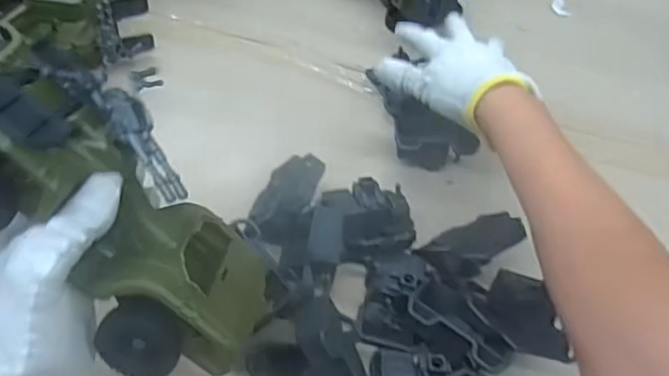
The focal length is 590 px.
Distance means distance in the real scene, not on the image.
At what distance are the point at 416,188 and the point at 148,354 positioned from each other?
0.903 ft

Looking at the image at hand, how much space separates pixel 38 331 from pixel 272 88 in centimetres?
35.8

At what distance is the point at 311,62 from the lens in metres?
0.595

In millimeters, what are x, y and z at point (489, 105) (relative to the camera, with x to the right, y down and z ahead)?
(108, -58, 413)

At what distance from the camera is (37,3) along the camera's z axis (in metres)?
0.509

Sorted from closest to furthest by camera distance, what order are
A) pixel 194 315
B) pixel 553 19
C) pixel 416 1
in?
pixel 194 315, pixel 416 1, pixel 553 19

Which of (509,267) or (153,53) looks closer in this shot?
(509,267)

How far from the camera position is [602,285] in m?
0.299

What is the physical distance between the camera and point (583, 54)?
2.109ft

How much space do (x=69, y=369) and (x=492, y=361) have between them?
0.796 ft

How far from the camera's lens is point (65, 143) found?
10.91 inches

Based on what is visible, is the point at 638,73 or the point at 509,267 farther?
the point at 638,73

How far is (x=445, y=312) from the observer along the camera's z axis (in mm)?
387

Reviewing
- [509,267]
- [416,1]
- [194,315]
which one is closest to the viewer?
[194,315]

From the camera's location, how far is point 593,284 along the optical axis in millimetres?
303

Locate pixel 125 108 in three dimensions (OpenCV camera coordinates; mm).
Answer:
(-101, -39, 277)

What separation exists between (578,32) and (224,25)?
1.298 feet

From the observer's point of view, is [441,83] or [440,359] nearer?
[440,359]

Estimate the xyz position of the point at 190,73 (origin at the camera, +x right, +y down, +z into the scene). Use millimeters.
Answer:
(-145, -115, 574)

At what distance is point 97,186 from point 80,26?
309mm

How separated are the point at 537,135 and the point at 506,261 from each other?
109mm

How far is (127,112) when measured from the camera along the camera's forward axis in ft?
0.909

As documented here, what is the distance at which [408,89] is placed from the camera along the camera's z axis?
0.494 meters
